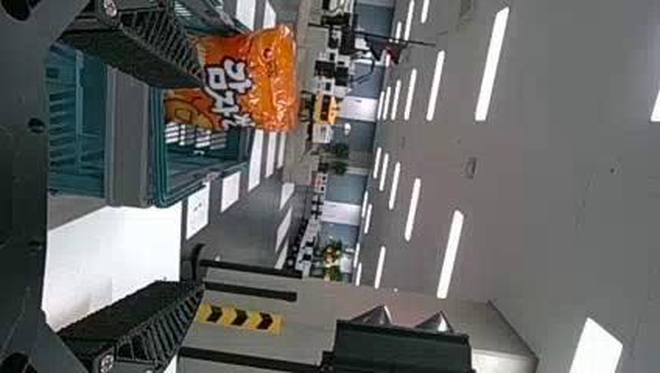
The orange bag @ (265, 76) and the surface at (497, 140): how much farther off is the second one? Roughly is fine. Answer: About 3.1 metres.
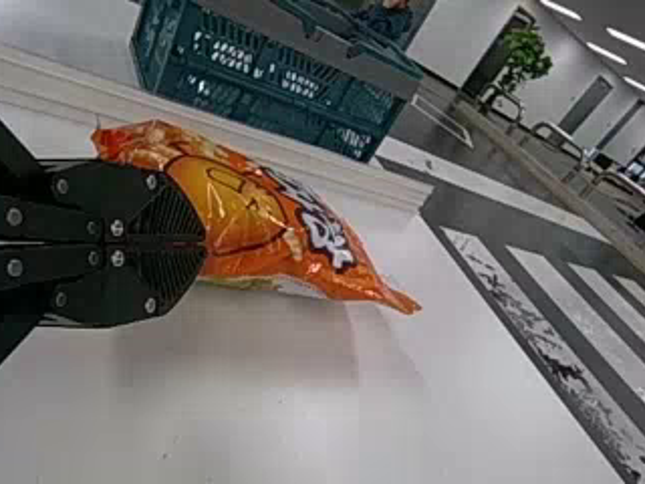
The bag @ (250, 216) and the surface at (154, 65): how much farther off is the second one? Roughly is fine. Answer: About 0.2 metres.
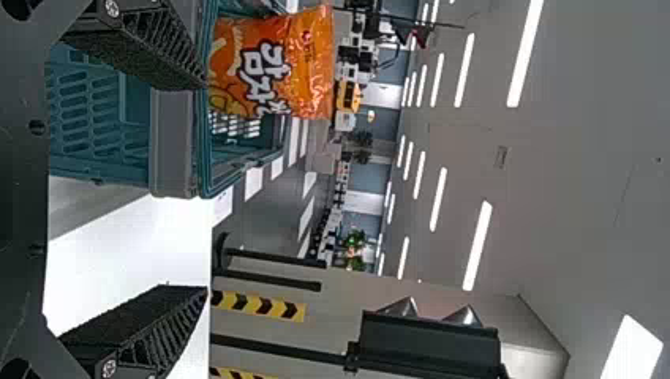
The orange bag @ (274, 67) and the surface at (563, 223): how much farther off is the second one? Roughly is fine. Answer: About 2.3 metres.
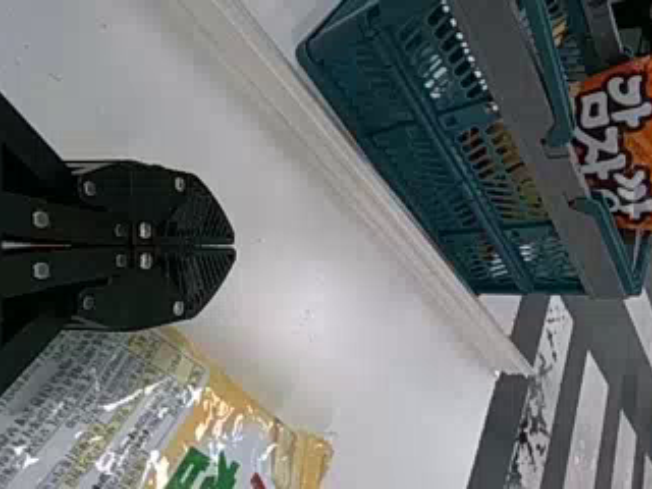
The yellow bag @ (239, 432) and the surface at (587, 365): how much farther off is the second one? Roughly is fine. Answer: About 2.5 metres.
